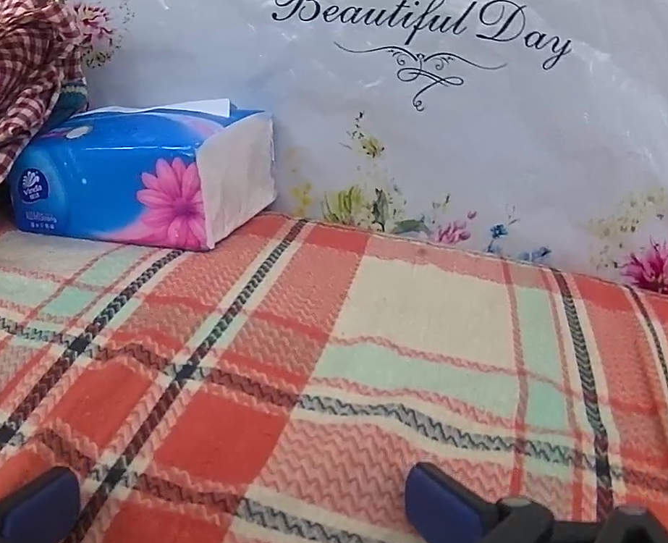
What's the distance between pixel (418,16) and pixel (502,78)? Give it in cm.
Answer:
5.8
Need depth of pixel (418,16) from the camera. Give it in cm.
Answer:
28.0
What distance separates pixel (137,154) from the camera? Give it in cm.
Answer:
24.7
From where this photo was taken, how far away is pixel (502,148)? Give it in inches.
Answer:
11.9
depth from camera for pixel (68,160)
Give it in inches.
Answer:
10.0
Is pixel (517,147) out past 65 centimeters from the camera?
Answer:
No.
